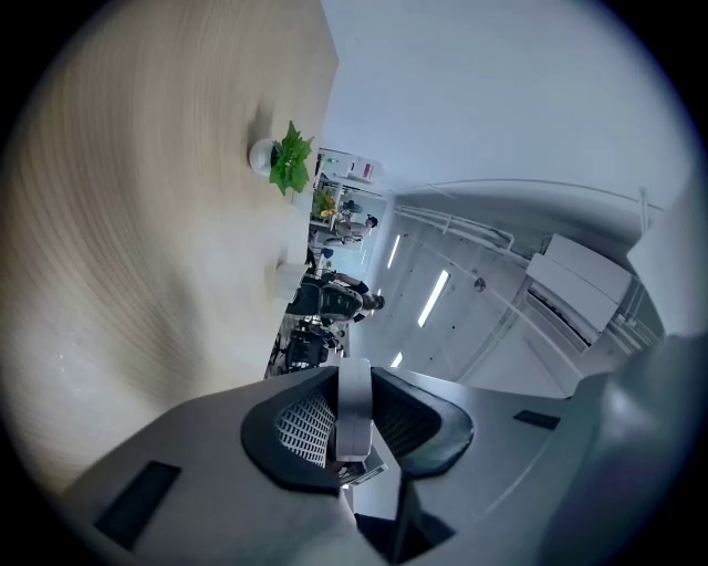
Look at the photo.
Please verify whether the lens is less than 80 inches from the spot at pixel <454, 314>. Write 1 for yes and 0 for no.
0

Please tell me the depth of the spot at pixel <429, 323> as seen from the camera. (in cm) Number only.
425.7

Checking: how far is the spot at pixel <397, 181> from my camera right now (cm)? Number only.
307.6

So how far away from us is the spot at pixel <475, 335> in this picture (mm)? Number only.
2773

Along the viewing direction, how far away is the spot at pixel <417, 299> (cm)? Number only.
509.5

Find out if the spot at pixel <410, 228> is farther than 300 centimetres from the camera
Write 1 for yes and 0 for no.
1

